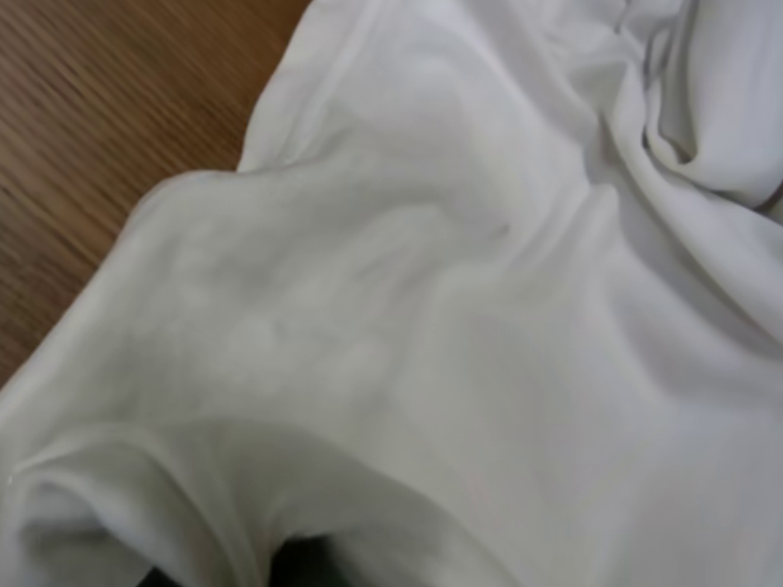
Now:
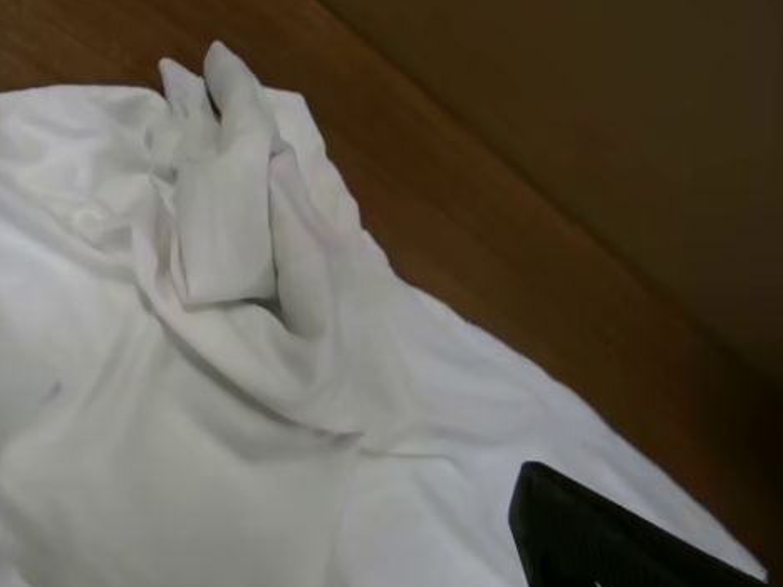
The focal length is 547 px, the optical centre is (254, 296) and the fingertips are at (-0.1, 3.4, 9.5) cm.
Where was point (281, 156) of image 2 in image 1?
out of view
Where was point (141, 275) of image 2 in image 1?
[622, 127]
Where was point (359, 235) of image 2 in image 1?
out of view
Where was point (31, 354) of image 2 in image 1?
[484, 180]
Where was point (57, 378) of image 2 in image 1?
[507, 217]
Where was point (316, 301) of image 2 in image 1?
out of view
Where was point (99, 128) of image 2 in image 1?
out of view
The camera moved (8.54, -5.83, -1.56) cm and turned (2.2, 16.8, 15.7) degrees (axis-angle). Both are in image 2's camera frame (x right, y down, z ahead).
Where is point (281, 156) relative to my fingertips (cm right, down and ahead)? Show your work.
In image 1: out of view, so can't triangulate
Estimated depth ≈ 23.1 cm
Right of the camera = (x - centre x) × depth / focal length = (281 - 254) × 23.1 / 547 = 1.1 cm
Down from the camera = (y - centre y) × depth / focal length = (156 - 296) × 23.1 / 547 = -5.9 cm
From the fingertips = (right, down, depth) - fingertips = (1.1, -5.9, 23.1) - (-0.1, 3.4, 9.5) = (1.2, -9.3, 13.6) cm
Between the fingers? no
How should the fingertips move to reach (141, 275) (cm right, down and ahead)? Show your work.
In image 1: (622, 127)
Lens distortion: small
With the camera's turn undone = (622, 127) rotated by (-2.2, -16.8, -15.7) degrees = (375, 108)
Disparity in x = 375 - 141 = 234 px
Pixels from centre = 375 - 254 = 121 px
Depth = (focal length × move right - pixels from centre × move ahead) / disparity = (547 × 8.54 - 121 × (-1.56)) / 234 = (4671.38 - (-188.76)) / 234 = 4860.14 / 234 = 20.8 cm
Right of the camera = (x - centre x) × depth / focal length = (141 - 254) × 20.8 / 547 = -4.3 cm
Down from the camera = (y - centre y) × depth / focal length = (275 - 296) × 20.8 / 547 = -0.8 cm
From the fingertips = (right, down, depth) - fingertips = (-4.3, -0.8, 20.8) - (-0.1, 3.4, 9.5) = (-4.2, -4.2, 11.3) cm
Between the fingers? no
